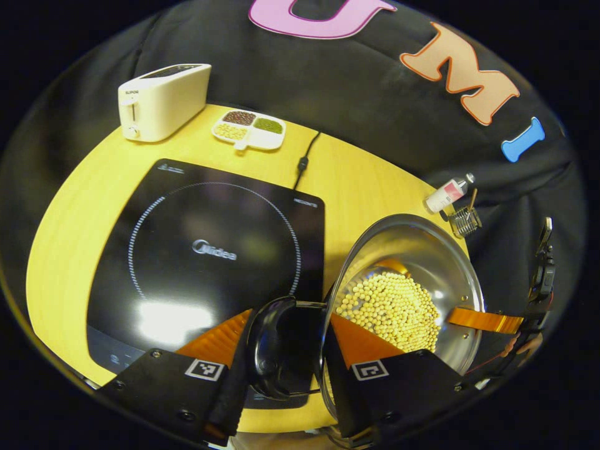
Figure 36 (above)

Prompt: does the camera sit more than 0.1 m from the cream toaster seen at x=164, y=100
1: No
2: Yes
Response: 2

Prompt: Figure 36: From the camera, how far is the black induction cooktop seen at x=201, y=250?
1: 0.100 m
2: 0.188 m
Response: 2

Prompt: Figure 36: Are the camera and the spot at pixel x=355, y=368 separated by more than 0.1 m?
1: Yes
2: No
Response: 2

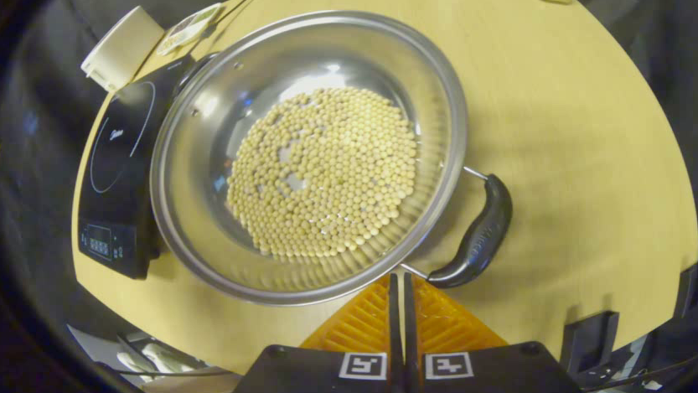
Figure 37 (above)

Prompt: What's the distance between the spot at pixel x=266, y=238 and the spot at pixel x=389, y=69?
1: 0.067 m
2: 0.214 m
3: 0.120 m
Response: 2

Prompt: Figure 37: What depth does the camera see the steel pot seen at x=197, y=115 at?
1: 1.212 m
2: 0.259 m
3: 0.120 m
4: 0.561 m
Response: 2

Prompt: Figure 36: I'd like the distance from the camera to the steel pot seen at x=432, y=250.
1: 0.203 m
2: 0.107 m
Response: 1

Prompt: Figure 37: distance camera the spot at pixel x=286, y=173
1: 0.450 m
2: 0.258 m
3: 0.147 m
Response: 2

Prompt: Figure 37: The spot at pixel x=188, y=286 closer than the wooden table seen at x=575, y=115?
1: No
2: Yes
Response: 1

